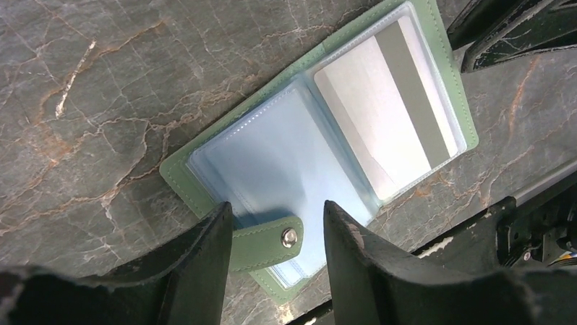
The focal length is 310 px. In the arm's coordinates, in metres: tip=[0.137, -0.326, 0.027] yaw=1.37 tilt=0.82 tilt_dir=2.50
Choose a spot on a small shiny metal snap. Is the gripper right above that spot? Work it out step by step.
Small shiny metal snap: at (290, 234)
Where the gripper would land: (268, 204)
Offset right in the picture ≈ 0.008 m
Offset up in the picture ≈ -0.015 m
Picture right, in the arm's axes = (cos(yaw), sin(yaw)) = (cos(1.37), sin(1.37)) = (0.199, 0.980)
Picture up, in the arm's axes = (-sin(yaw), cos(yaw)) = (-0.980, 0.199)
Move = offset right · picture right + offset up · picture up = 0.008 · (0.199, 0.980) + (-0.015) · (-0.980, 0.199) = (0.016, 0.005) m
Target = tip + move = (0.137, -0.326) + (0.016, 0.005) = (0.153, -0.321) m
Length of the move = √(0.016² + 0.005²) = 0.017 m
Lined up (within 0.02 m)? 0.017 < 0.02, so yes
